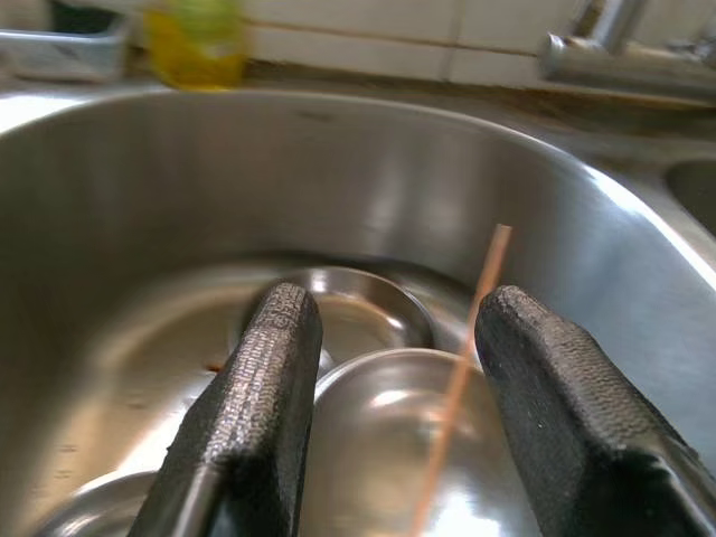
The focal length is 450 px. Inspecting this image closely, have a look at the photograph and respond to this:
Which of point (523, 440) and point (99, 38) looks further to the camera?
point (99, 38)

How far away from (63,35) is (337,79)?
208 millimetres

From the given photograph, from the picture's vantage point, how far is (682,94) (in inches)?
13.23

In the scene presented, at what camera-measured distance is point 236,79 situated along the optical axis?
0.373 m

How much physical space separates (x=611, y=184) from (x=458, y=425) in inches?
8.25

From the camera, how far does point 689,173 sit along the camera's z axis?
0.381 metres

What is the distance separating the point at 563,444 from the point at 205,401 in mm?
51

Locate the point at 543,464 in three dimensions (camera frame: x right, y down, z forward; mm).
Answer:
(28, 31, 70)

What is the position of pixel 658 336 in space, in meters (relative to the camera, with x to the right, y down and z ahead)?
(0.190, 0.044, 0.287)

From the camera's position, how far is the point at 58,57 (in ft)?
1.042

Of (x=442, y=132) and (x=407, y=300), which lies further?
(x=407, y=300)

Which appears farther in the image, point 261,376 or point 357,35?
point 357,35

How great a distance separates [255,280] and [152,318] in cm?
10.3

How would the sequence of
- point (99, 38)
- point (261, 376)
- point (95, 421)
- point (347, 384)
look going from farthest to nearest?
point (95, 421) → point (99, 38) → point (347, 384) → point (261, 376)

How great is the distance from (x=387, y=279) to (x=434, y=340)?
83mm

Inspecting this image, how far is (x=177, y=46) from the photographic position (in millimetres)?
335

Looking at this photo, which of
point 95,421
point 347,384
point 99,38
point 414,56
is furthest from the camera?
point 414,56

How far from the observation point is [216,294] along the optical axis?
1.484ft

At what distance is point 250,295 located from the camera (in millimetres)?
453

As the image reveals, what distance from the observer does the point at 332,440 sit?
10.54 inches

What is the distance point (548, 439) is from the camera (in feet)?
0.223

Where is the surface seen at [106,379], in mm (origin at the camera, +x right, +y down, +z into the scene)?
(-217, 96, 380)

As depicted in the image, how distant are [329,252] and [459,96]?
19.7 centimetres
